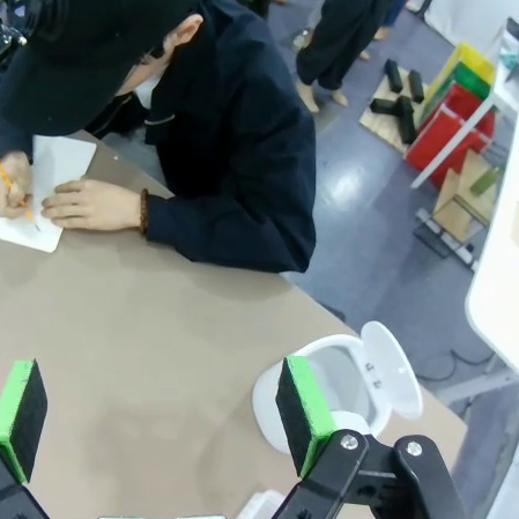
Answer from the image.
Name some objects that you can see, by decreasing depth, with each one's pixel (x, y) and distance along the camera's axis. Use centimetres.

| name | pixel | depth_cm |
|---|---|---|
| yellow box | [465, 54] | 181.6 |
| red box | [459, 103] | 173.7 |
| white trash bin | [368, 377] | 46.5 |

